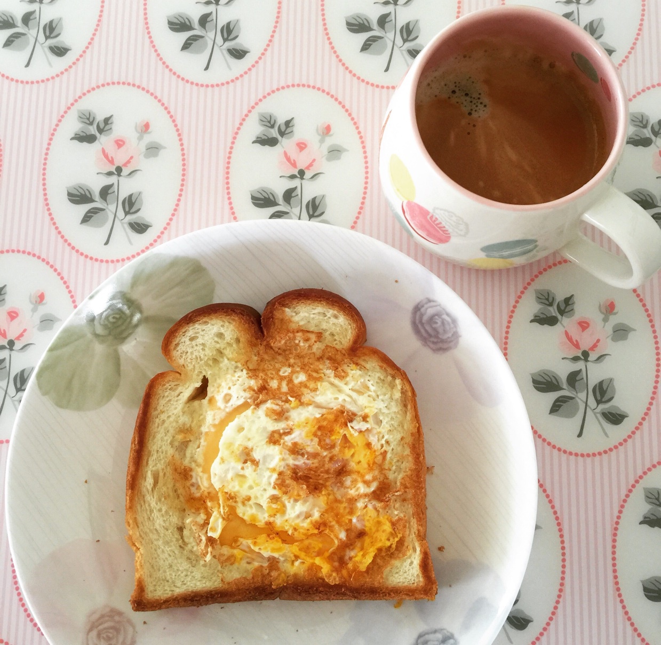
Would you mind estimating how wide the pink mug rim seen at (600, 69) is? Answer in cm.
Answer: Best guess: 7.8 cm.
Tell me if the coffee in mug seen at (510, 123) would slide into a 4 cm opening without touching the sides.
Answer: no
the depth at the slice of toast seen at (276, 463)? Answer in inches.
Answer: 15.2 in, roughly.
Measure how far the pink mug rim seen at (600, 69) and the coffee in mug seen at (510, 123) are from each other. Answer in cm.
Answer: Looks like 4.0 cm.
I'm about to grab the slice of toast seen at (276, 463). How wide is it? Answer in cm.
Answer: Looks like 11.8 cm.
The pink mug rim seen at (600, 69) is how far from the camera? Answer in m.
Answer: The pink mug rim seen at (600, 69) sits about 0.350 m away.
